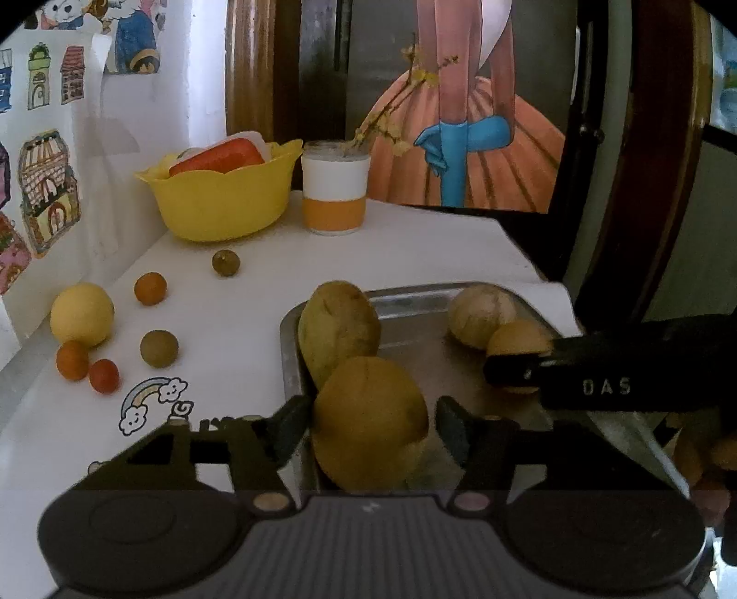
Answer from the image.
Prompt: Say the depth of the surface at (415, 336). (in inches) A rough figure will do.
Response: 10

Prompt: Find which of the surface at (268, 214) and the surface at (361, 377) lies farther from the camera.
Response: surface at (268, 214)

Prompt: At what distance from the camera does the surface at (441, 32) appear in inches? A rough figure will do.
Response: 22

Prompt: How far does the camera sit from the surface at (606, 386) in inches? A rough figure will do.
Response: 4

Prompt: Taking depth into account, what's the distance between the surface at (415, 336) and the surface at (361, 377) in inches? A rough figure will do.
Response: 5

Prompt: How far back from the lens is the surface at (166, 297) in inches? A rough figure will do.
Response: 11

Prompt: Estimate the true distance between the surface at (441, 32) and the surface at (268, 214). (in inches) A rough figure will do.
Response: 24

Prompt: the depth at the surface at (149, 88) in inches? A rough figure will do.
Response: 12

